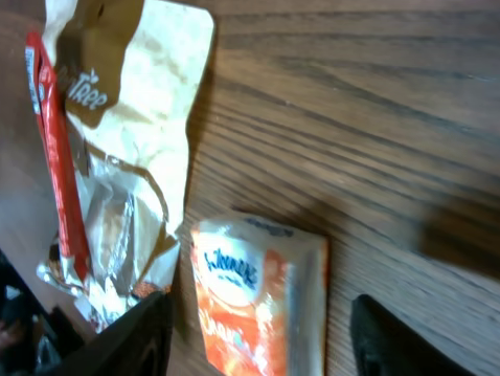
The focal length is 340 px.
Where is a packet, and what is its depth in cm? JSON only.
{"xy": [258, 259], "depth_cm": 11.6}
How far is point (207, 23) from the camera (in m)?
0.13
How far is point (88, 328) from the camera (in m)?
0.39
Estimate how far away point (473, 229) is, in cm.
9.3
